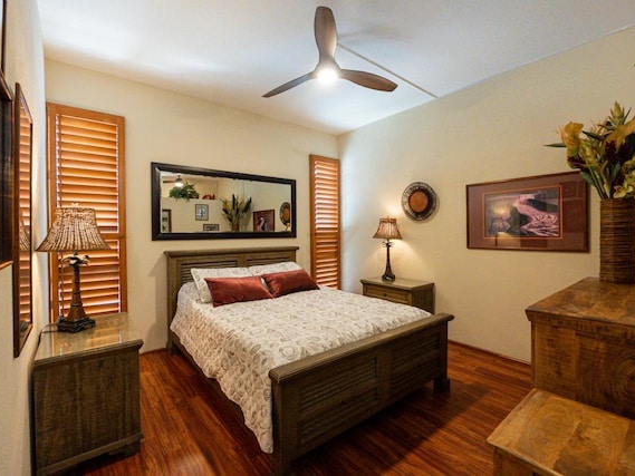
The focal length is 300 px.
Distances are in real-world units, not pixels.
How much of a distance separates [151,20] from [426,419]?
354cm

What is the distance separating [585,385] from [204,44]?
125 inches

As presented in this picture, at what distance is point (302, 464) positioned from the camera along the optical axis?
5.80 feet

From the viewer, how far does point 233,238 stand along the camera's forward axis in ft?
12.4

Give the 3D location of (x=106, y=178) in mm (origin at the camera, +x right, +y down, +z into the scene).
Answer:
(-2088, -582, 2921)

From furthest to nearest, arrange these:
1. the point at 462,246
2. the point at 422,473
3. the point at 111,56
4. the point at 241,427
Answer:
the point at 462,246
the point at 111,56
the point at 241,427
the point at 422,473

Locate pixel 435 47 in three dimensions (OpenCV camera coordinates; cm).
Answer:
(101, -164, 266)

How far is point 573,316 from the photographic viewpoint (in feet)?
3.52

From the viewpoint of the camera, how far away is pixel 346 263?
4897 millimetres

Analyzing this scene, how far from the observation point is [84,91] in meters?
2.82

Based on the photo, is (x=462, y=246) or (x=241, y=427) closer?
(x=241, y=427)

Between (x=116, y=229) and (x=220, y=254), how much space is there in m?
1.08

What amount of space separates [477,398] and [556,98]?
2.70 m

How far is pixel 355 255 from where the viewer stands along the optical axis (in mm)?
4754

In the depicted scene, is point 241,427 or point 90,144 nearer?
point 241,427

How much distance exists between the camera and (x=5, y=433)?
93 centimetres

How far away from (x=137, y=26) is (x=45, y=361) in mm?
2393

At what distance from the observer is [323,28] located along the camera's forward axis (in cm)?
208

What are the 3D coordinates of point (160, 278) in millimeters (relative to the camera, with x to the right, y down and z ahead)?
(-1720, 439, 3244)

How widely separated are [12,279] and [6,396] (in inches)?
16.6

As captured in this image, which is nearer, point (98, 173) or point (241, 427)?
point (241, 427)

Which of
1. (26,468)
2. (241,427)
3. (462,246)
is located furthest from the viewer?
(462,246)

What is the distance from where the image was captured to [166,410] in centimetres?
222
